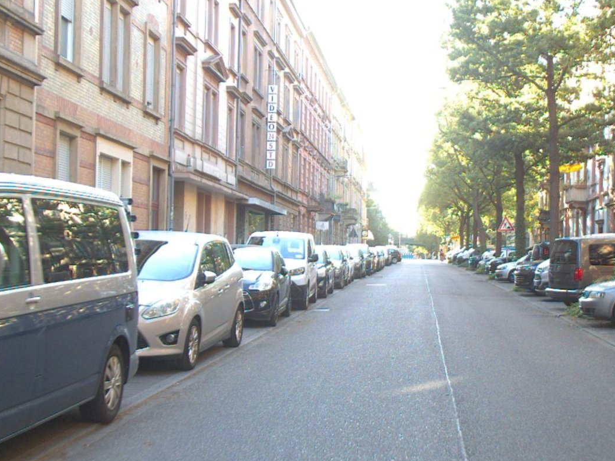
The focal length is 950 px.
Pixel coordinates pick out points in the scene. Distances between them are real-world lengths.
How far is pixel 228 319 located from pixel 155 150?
1648cm

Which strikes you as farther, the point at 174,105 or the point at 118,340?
the point at 174,105

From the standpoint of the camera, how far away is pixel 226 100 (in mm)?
39601

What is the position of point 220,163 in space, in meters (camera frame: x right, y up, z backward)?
(-3.46, 2.56, -38.14)

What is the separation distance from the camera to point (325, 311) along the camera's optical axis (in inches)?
885

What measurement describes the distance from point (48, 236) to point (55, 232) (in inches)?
3.2

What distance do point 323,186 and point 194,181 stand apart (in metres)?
46.0

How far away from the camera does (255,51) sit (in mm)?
46713

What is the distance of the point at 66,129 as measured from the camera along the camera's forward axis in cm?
2170

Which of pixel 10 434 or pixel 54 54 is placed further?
pixel 54 54

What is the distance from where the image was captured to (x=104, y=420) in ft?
26.3

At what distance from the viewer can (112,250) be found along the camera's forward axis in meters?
8.12

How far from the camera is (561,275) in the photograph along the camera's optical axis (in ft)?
80.5

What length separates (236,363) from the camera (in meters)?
12.4

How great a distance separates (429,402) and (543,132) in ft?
107

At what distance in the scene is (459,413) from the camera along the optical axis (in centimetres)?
892

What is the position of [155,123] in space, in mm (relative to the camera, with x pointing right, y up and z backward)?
(-4614, 3096, -29038)

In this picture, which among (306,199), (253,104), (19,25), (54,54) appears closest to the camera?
(19,25)

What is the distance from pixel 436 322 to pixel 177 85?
15444 millimetres

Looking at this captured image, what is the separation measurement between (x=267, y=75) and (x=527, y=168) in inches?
555

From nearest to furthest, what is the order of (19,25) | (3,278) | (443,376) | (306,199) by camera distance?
(3,278)
(443,376)
(19,25)
(306,199)

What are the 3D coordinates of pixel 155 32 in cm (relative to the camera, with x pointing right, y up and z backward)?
(-457, 568, -2882)

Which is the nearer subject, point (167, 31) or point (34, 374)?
point (34, 374)
